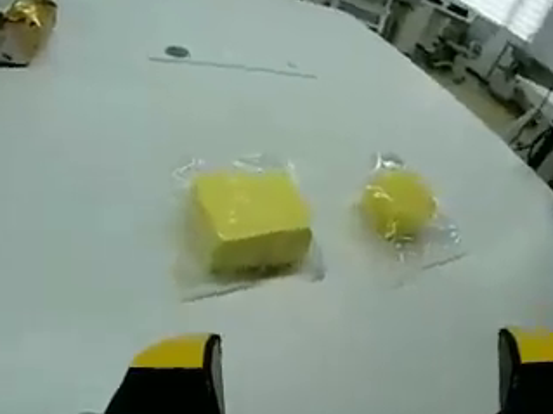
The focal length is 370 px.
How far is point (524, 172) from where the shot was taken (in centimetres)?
64.9

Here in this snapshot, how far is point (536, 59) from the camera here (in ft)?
11.808

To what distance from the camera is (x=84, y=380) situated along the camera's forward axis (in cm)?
19.3

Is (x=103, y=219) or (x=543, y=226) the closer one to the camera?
(x=103, y=219)

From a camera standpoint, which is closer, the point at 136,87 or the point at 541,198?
the point at 136,87

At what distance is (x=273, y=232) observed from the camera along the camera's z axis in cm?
28.1

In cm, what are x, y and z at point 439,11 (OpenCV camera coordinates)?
(199.4, -251.1, 386.8)

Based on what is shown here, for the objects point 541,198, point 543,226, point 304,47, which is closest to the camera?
point 543,226

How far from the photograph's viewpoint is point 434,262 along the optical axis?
36.8cm

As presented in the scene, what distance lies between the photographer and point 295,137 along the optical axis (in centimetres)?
46.4

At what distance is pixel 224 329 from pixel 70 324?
0.370ft

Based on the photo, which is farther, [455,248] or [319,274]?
[455,248]

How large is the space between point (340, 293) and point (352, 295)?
0.45 inches

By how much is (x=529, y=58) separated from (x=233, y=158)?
16.296 feet

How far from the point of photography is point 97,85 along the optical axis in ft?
1.360

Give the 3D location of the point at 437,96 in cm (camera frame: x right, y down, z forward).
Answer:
(38.7, -27.0, 80.2)

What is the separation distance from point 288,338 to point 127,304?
12.1 cm

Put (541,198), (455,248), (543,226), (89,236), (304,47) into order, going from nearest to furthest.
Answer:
1. (89,236)
2. (455,248)
3. (543,226)
4. (541,198)
5. (304,47)

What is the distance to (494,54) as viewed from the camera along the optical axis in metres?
3.949

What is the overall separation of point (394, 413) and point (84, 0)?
83.3cm

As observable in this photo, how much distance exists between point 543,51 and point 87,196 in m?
5.208

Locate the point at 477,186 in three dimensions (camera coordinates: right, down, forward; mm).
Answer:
(322, -29, 529)

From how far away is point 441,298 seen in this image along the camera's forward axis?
0.332 m
